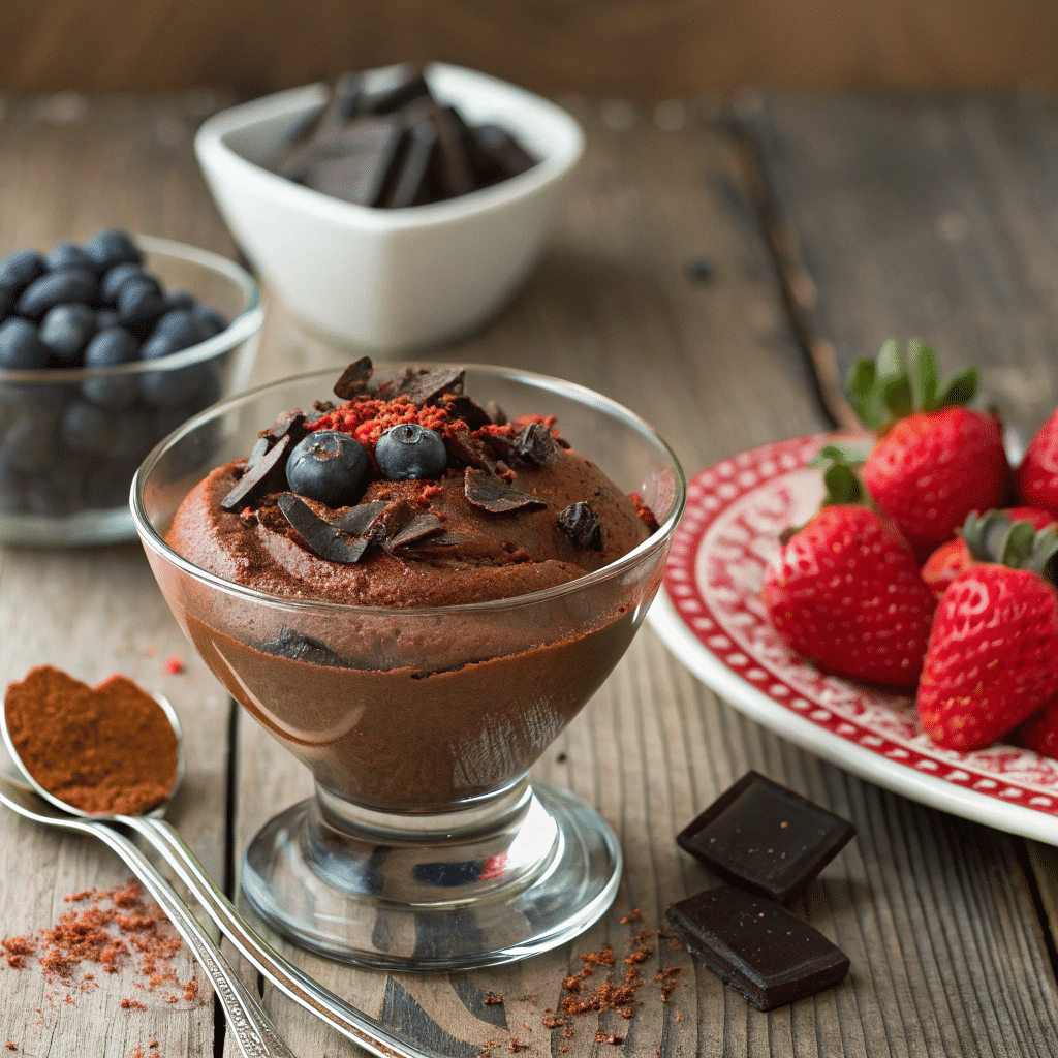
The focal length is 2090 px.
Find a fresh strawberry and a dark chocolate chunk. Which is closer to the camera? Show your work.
Fresh strawberry: at (926, 444), depth ≈ 42.7 cm
Dark chocolate chunk: at (756, 946), depth ≈ 34.7 cm
Compare the depths: 34.7 < 42.7
Answer: dark chocolate chunk
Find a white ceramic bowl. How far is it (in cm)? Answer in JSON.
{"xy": [392, 245], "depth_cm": 54.0}
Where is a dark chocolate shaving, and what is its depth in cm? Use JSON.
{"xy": [320, 532], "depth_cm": 33.7}
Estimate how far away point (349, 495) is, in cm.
34.6
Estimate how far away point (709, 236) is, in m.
0.653
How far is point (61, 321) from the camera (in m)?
0.463
